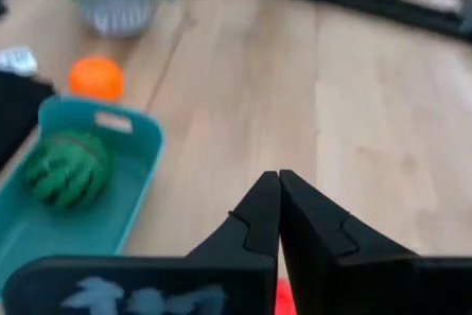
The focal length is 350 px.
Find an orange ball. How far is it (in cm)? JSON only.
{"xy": [97, 77], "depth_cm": 33.7}
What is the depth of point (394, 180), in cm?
36.8
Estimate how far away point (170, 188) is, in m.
0.311
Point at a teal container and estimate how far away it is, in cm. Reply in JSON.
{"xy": [21, 231], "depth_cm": 26.0}
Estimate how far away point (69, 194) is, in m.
0.244
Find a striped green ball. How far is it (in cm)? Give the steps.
Position in the image: (68, 165)
Edge pixels: (68, 132), (68, 208)
Apparent size = 208 − 132 = 76 px
True size ≈ 5.6 cm
Depth = focal length × true size / apparent size = 350 × 5.6 / 76 = 25.8 cm
